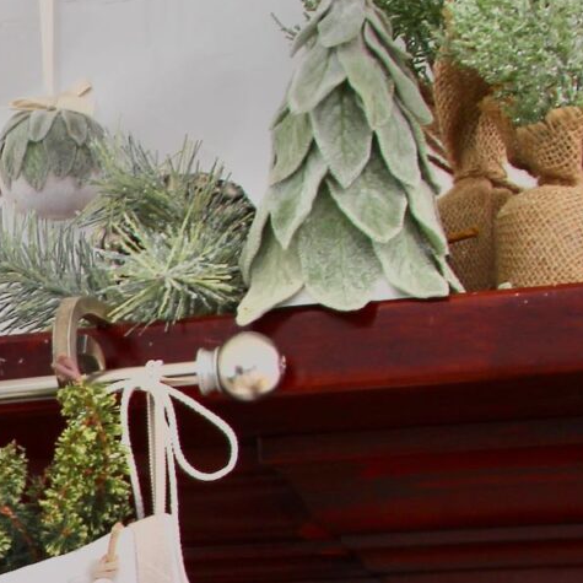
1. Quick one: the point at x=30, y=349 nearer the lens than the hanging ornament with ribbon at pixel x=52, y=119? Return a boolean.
True
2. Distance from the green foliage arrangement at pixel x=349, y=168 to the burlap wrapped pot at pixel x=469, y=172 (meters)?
Roughly 0.13 meters.
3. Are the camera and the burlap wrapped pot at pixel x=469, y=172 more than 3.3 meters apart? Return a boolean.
False
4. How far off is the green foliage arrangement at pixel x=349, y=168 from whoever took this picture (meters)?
Roughly 1.28 meters.
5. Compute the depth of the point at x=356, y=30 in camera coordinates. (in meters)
Roughly 1.30 meters.
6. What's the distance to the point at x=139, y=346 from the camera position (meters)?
Roughly 1.31 meters.
